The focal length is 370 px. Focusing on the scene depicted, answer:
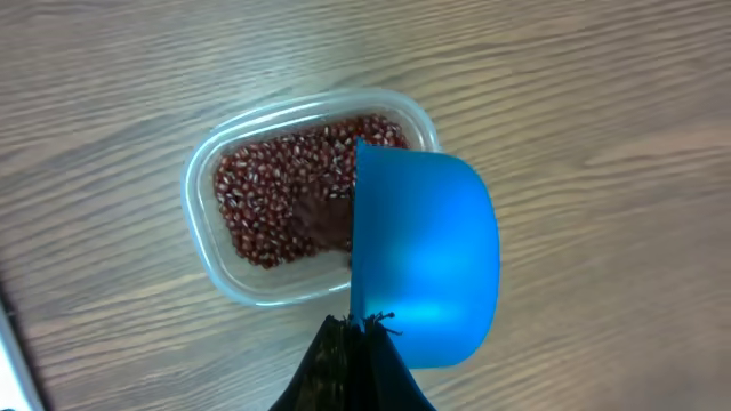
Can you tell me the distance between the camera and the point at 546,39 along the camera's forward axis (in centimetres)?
31.9

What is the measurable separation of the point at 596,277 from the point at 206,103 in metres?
0.381

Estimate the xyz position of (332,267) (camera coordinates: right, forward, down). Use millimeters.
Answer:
(-20, 254, 44)

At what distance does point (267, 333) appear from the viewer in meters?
0.300

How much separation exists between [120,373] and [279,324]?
0.124 m

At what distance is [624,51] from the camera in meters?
0.335

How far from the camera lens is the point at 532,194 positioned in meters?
0.332

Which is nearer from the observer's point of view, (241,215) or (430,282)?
(430,282)

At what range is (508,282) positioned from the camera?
0.336 metres

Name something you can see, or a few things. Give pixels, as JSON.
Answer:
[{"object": "small blue scoop", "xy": [428, 263]}]

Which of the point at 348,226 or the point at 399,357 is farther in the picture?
the point at 348,226

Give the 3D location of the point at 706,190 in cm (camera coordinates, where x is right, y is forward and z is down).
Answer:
(34.6, 37.0, -1.3)

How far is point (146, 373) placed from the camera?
285mm

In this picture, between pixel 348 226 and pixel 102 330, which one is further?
pixel 102 330

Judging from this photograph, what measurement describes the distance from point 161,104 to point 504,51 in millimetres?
276

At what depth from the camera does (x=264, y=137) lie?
23.8 centimetres

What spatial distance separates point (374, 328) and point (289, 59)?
246mm

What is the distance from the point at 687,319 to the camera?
1.256ft
